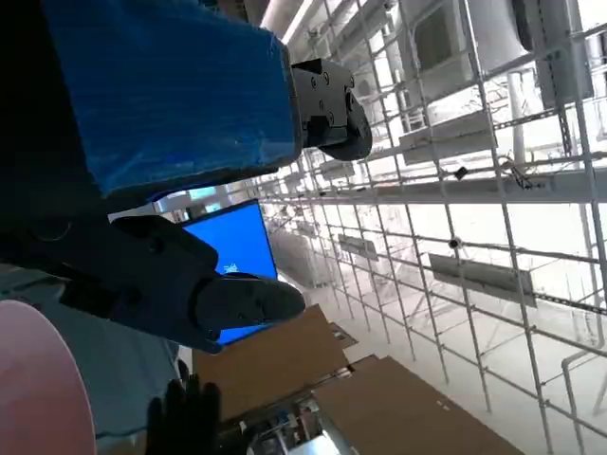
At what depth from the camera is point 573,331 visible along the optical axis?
2766 mm

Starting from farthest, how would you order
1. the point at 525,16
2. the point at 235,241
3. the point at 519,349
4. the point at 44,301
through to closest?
the point at 519,349 > the point at 525,16 > the point at 235,241 > the point at 44,301

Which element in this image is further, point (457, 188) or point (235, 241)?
point (457, 188)

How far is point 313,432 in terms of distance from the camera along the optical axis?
3.854 meters

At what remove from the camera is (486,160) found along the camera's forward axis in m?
2.888

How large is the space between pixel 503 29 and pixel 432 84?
2.577 feet

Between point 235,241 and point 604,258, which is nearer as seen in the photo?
point 235,241

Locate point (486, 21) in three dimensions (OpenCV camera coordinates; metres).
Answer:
(1.239, -1.408, 2.483)

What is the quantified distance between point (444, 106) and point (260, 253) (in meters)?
2.368

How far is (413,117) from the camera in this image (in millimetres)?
3505

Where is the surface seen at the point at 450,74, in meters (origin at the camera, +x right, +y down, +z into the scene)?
(1.172, -1.236, 2.932)

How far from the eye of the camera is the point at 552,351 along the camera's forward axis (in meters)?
2.903

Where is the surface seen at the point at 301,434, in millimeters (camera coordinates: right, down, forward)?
(-12, 2118, 3824)

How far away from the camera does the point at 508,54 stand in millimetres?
2410

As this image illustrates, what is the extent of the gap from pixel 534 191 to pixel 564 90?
0.653 meters

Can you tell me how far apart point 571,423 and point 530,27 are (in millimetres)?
2743

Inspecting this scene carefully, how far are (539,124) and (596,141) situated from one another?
0.372 metres

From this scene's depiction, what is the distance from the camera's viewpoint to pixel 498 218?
309.4 cm

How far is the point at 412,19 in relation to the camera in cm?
311.7

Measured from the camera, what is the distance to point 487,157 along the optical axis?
2843mm

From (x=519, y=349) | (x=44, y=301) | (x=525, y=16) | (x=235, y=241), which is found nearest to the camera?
(x=44, y=301)

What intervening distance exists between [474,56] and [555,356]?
7.773ft

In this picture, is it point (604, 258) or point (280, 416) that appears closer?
point (604, 258)
